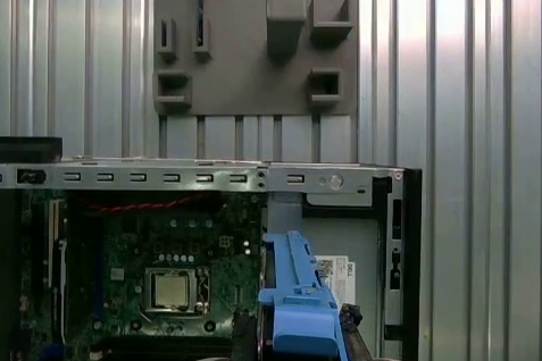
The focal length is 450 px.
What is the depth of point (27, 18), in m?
0.469
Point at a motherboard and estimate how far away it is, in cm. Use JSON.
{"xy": [136, 284], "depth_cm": 45.1}
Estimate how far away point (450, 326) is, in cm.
46.3
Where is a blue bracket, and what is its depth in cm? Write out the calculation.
Location: (306, 330)
Opposite edges: (272, 330), (339, 323)
Span in pixels = √((339 - 272)² + (330 - 323)²) = 67 px
Actual span ≈ 2.0 cm
Depth = focal length × actual span / span in pixels = 450 × 2.0 / 67 = 13.4 cm
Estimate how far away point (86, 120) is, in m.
0.468
